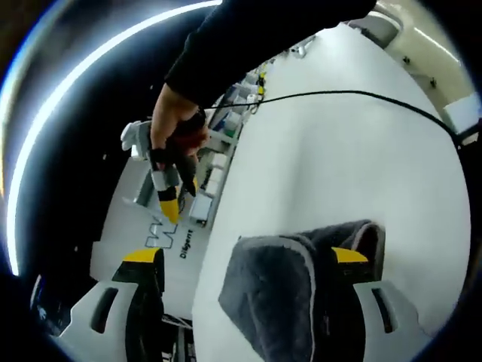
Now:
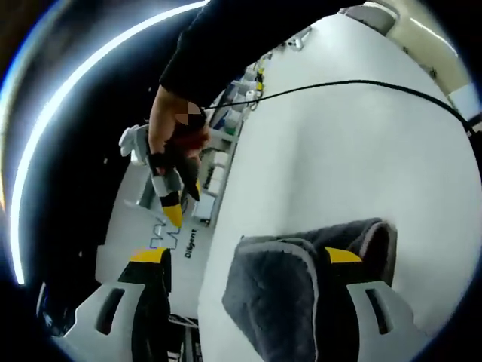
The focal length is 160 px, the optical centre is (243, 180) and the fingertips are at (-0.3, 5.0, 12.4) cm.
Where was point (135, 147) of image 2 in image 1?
[137, 142]
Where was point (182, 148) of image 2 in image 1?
[182, 146]
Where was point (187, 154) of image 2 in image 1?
[187, 153]
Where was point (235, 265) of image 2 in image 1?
[232, 265]
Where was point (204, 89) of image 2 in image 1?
[209, 90]
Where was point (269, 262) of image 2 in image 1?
[270, 257]
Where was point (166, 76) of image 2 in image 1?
[171, 75]
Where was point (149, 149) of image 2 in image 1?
[150, 144]
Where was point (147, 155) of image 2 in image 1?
[149, 150]
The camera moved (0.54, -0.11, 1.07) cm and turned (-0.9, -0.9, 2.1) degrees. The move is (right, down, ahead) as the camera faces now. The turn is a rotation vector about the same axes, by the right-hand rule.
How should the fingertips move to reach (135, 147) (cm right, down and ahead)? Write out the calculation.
Match in image 1: (137, 142)
Lens distortion: too large to triangulate
Depth by eye ~ 22.4 cm
Right of the camera ~ -18.4 cm
Down from the camera ~ -5.6 cm
Offset = (right, down, depth) - fingertips = (-18.4, -5.6, 22.4) - (-0.3, 5.0, 12.4) = (-18.1, -10.6, 10.0) cm
Between the fingers? no
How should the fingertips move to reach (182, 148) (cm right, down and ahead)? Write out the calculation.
Match in image 1: (182, 146)
Lens distortion: small
Without the rotation = (182, 146) rotated by (0.9, 0.9, -2.1) degrees = (183, 146)
Parallax in y = 146 - 148 = -2 px, too small to triangulate
Depth by eye ~ 25.4 cm
Right of the camera ~ -10.4 cm
Down from the camera ~ -5.5 cm
Offset = (right, down, depth) - fingertips = (-10.4, -5.5, 25.4) - (-0.3, 5.0, 12.4) = (-10.1, -10.5, 13.0) cm
Between the fingers? no
